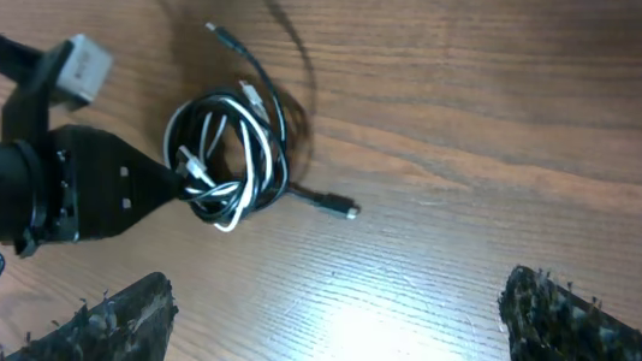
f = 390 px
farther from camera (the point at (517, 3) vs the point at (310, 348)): point at (310, 348)
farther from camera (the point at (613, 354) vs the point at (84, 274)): point at (84, 274)
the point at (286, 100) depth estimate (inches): 12
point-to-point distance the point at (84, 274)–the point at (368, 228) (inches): 12
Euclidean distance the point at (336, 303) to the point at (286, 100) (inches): 6
